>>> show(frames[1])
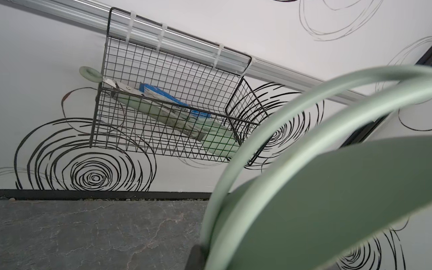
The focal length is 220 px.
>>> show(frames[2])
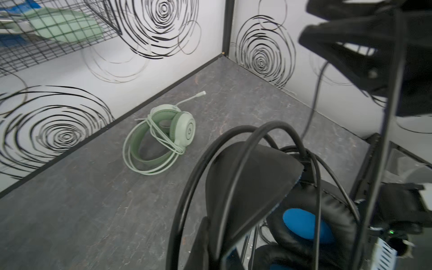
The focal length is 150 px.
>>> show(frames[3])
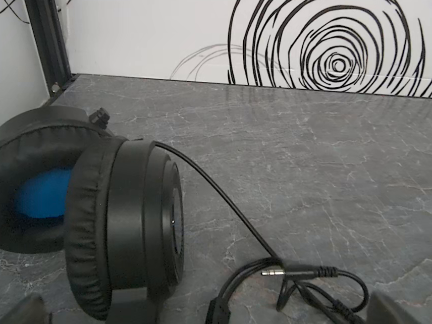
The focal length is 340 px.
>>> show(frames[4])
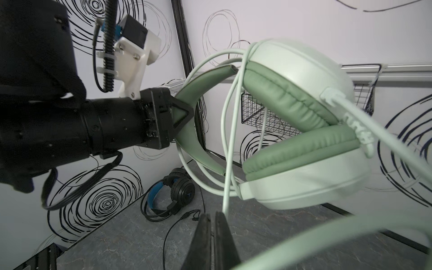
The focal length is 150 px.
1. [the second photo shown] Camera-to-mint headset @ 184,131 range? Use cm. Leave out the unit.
43.6
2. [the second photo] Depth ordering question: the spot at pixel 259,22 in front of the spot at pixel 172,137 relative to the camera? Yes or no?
no
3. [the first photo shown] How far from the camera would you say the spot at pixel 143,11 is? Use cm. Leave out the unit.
36.8
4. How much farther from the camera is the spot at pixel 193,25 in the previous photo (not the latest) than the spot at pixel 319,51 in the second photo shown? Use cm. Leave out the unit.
36.2
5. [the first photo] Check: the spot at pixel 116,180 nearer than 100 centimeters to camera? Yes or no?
yes
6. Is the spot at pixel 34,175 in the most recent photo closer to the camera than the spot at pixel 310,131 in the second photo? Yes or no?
yes
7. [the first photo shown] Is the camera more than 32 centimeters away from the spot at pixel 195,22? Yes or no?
yes
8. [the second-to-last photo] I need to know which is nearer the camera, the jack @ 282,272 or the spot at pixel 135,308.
spot at pixel 135,308
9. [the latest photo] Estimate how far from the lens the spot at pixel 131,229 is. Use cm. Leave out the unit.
54.7
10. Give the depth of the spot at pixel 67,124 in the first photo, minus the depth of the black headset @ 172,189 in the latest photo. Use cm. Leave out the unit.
-9.4
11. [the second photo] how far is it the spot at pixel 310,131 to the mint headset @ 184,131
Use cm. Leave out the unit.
45.3
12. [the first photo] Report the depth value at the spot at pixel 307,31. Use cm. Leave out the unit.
47.9
